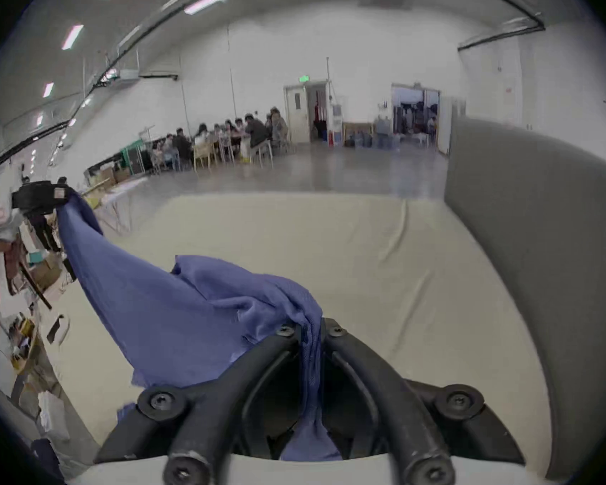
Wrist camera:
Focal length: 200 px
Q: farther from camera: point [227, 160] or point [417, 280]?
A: Point [227, 160]
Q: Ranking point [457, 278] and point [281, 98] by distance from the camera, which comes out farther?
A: Point [281, 98]
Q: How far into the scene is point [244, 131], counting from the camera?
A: 4.15 m
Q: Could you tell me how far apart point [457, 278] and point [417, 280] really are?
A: 0.16 m
